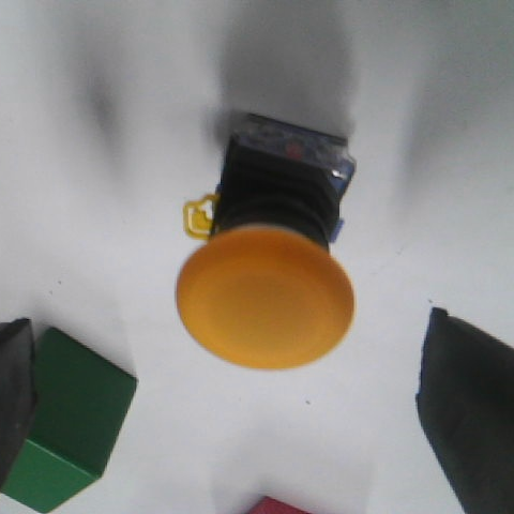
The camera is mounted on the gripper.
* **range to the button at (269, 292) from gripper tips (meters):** 0.03
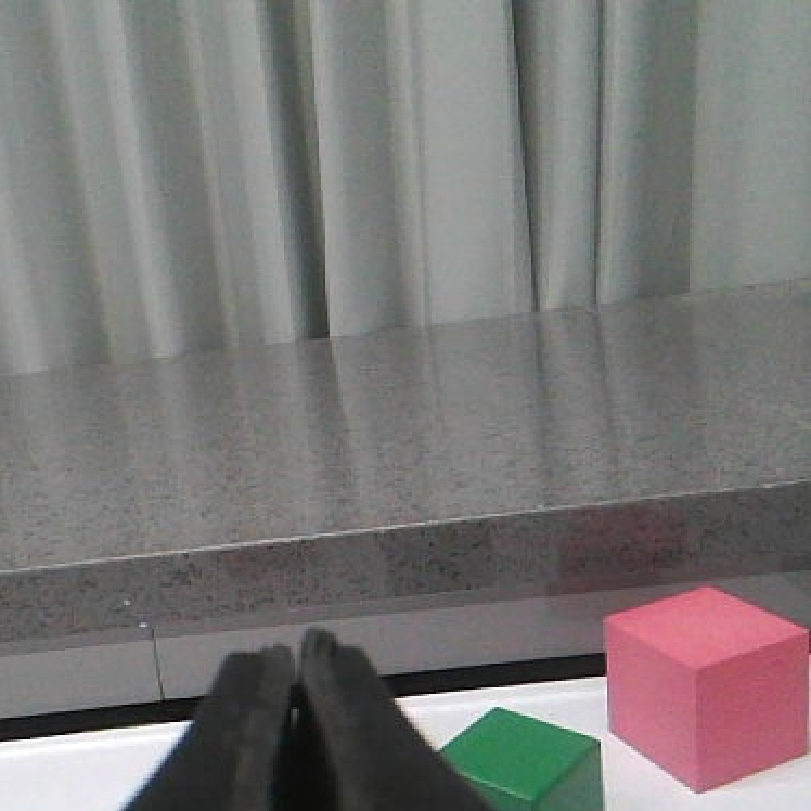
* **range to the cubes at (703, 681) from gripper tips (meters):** 0.37
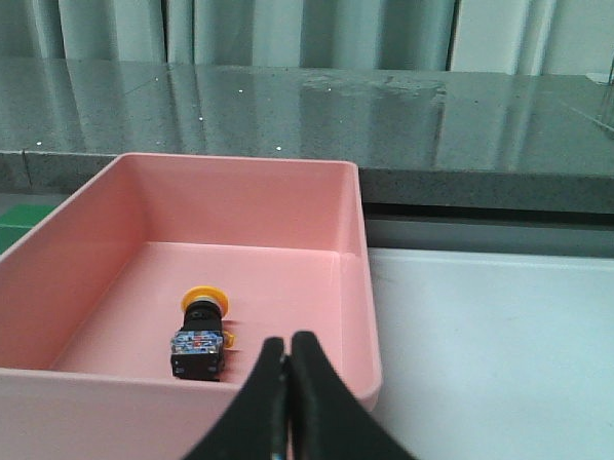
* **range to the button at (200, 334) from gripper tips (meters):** 0.26
